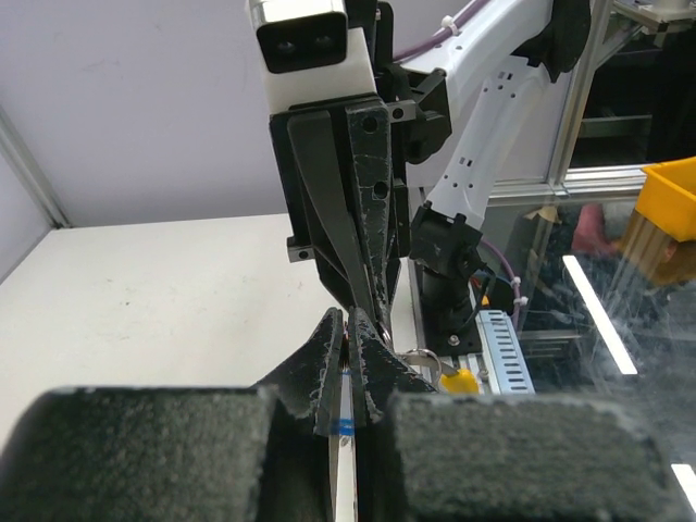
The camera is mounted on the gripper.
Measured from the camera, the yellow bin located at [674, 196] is 64.7 cm away.
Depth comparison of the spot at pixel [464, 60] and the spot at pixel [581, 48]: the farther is the spot at pixel [581, 48].
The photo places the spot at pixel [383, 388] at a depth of 7.9 cm.
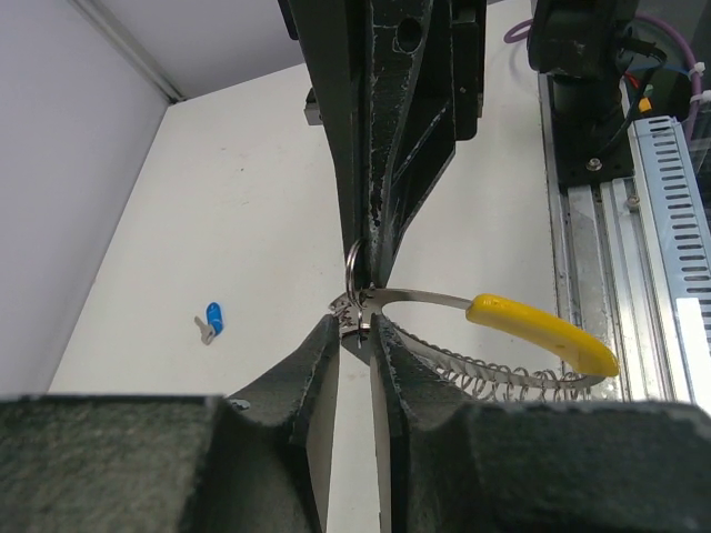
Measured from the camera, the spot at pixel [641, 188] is 42.2 cm away.
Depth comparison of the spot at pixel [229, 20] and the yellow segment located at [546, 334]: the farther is the spot at pixel [229, 20].
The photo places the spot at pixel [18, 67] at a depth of 66.6 cm.
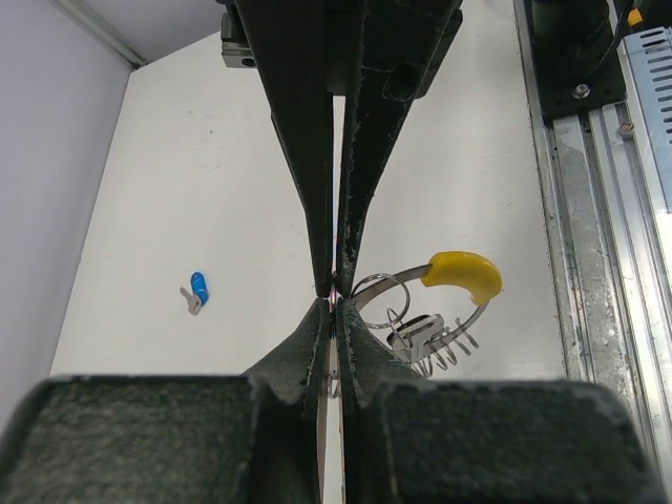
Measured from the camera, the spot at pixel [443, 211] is 41.7 cm away.
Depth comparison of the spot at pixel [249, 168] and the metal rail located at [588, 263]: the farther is the spot at pixel [249, 168].
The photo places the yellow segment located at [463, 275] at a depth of 17.7 cm.
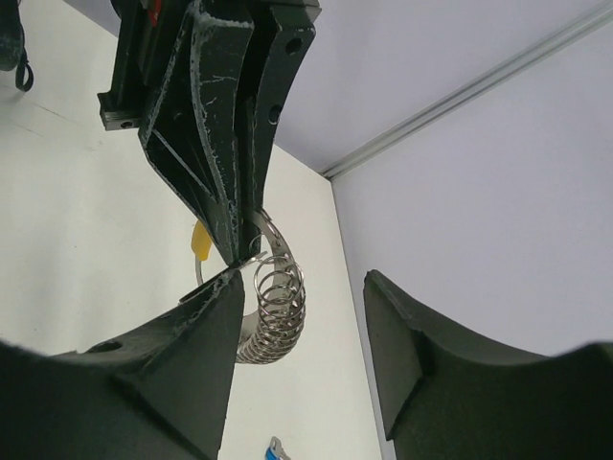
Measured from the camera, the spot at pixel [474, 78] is 82.2 cm away.
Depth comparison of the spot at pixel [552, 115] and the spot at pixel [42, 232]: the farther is the spot at pixel [552, 115].
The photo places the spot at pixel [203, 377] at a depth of 8.9 cm.
